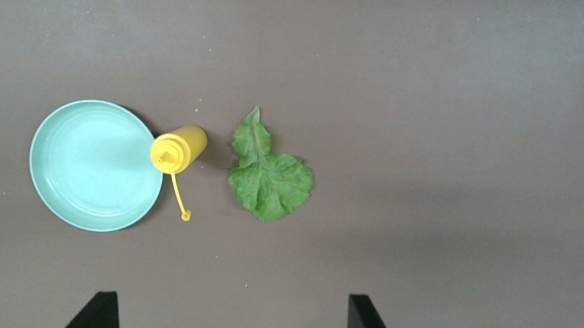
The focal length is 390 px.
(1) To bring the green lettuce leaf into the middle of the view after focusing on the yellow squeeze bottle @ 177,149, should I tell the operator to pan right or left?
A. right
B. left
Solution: A
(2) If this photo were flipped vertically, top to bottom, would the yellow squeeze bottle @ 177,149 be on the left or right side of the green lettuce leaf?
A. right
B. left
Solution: B
